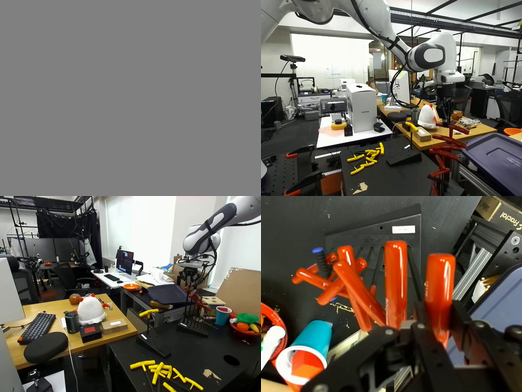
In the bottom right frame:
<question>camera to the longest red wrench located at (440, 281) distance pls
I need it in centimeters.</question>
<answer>15.4</answer>
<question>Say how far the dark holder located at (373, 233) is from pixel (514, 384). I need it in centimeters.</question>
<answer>39.9</answer>
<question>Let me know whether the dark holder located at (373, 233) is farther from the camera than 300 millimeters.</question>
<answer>Yes.</answer>
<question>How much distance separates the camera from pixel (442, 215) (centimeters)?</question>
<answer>43.9</answer>
